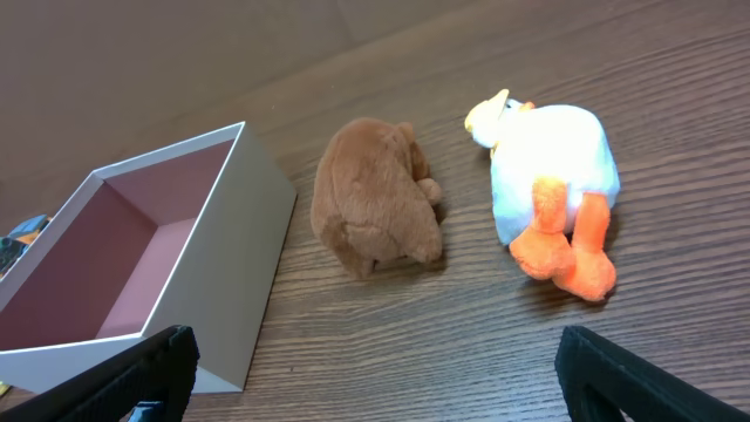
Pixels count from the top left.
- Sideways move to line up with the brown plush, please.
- 2 millimetres right
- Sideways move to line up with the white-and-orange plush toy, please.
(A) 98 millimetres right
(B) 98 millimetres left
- A
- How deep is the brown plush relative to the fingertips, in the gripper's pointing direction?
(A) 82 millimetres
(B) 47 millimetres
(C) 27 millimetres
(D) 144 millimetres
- D
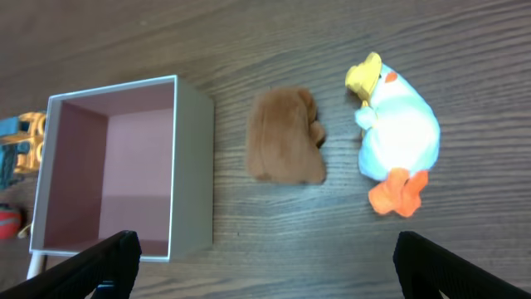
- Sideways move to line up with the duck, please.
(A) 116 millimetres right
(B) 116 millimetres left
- A
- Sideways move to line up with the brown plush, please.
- 19 millimetres right
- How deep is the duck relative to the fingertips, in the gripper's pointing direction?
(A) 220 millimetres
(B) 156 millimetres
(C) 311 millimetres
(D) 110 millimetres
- B
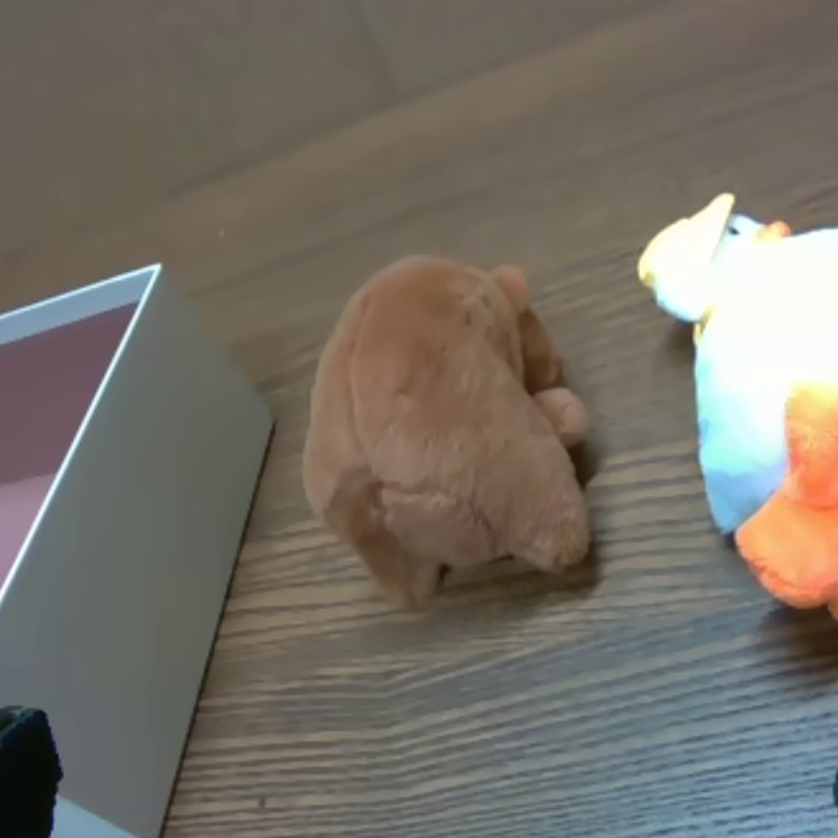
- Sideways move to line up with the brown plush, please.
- 2 millimetres right
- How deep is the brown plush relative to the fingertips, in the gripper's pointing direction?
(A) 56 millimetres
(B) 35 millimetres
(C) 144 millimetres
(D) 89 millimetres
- C
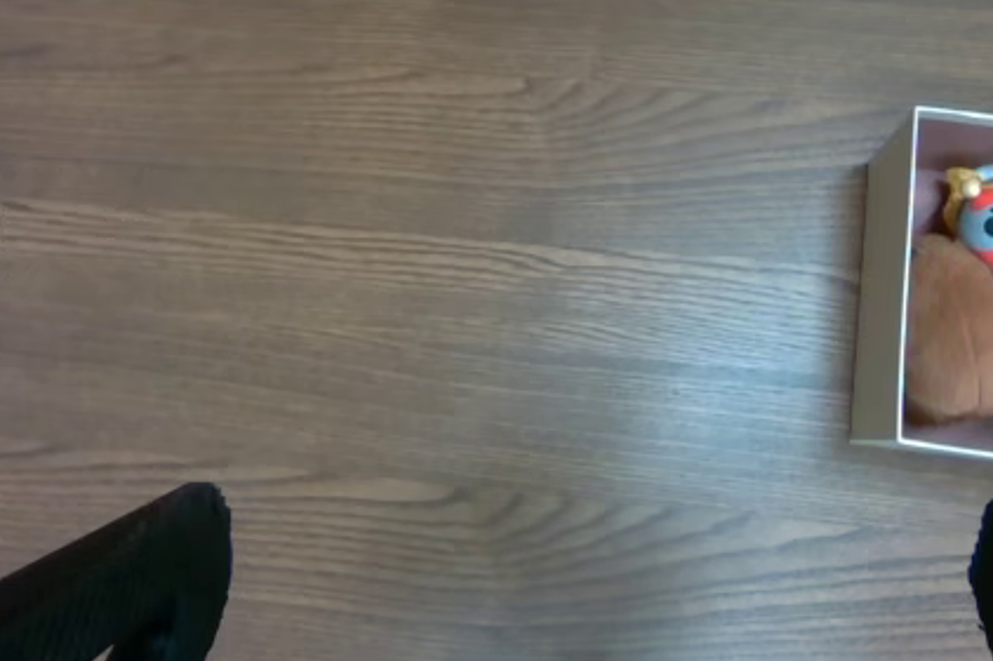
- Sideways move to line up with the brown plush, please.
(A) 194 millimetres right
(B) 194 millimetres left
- A
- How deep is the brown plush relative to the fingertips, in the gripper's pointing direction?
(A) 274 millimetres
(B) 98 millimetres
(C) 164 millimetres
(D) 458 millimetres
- A
